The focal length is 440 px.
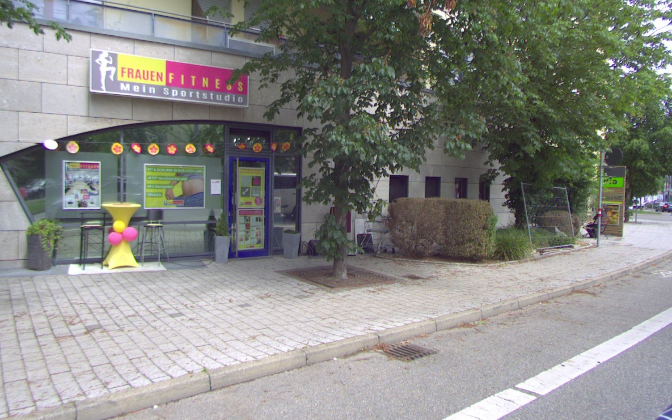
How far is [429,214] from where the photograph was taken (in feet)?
34.7

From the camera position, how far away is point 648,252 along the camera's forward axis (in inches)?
526

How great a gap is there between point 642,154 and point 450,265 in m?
27.4

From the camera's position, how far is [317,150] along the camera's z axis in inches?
278

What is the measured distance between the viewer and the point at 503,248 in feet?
37.5

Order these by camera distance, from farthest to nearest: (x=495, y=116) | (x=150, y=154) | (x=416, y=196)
(x=416, y=196) → (x=495, y=116) → (x=150, y=154)

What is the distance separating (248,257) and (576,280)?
21.4ft

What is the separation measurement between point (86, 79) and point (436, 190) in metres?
9.76

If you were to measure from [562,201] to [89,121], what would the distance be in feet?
53.4

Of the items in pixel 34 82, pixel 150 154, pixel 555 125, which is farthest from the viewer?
pixel 555 125

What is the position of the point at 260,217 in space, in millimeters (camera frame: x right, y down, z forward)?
(-1698, 161, 10001)

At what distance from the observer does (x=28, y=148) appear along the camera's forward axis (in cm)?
768

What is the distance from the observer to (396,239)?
10698 mm

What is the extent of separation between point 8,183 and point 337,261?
5.94 m

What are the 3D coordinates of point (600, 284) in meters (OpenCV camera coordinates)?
(5.04, 1.36, 8.75)

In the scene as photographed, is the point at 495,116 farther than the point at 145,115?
Yes

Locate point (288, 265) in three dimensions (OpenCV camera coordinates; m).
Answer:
(-0.97, 1.08, 9.08)

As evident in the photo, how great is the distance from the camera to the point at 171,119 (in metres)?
8.81

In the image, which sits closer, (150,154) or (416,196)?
(150,154)

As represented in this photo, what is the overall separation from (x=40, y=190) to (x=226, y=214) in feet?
11.0

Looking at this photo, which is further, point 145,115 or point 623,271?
point 623,271

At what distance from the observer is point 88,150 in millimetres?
8160

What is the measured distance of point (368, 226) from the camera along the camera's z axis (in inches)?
454
